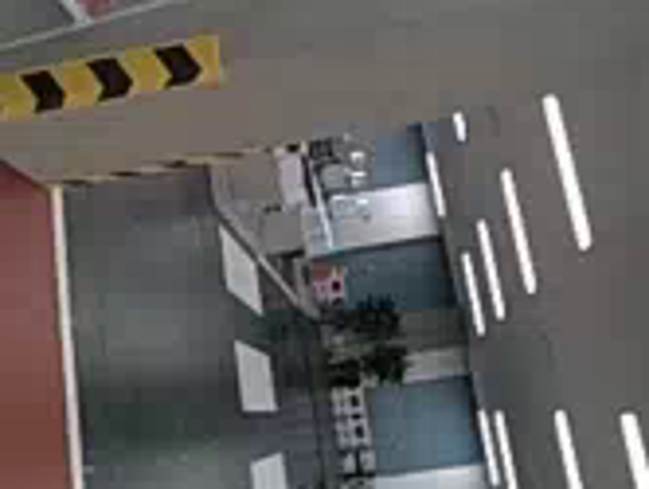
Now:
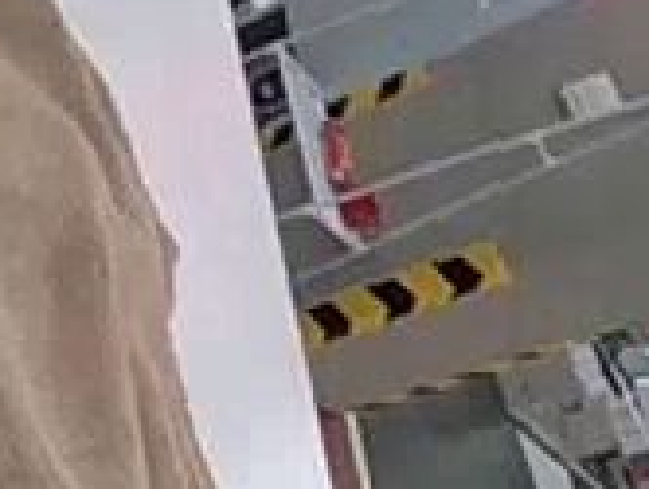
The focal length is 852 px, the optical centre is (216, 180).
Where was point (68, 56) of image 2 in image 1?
out of view
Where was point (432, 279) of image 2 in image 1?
[150, 64]
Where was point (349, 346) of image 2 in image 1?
[61, 119]
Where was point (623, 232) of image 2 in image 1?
[334, 49]
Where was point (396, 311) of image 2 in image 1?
[111, 90]
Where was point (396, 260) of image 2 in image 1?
[119, 39]
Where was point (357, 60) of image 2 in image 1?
out of view
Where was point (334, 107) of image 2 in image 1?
out of view
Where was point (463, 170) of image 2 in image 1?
out of view
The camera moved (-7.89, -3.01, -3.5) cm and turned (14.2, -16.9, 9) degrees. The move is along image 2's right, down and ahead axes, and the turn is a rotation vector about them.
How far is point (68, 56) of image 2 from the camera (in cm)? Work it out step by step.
In image 1: out of view, so can't triangulate
Estimated depth ~ 38.2 cm
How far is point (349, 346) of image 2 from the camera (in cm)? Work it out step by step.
In image 1: (61, 119)
Lens distortion: small
Corrected for the turn = (61, 119) rotated by (-14.2, 16.9, -9) degrees = (323, 337)
Shift in x = 323 - 349 = -26 px
Pixels from centre = 323 - 216 = 107 px
Depth = (focal length * move right - pixels from centre * move ahead) / shift = (852 * (-7.89) - 107 * (-3.5)) / (-26) = (-6722.28 - (-374.5)) / (-26) = -6347.78 / (-26) = 244.1 cm
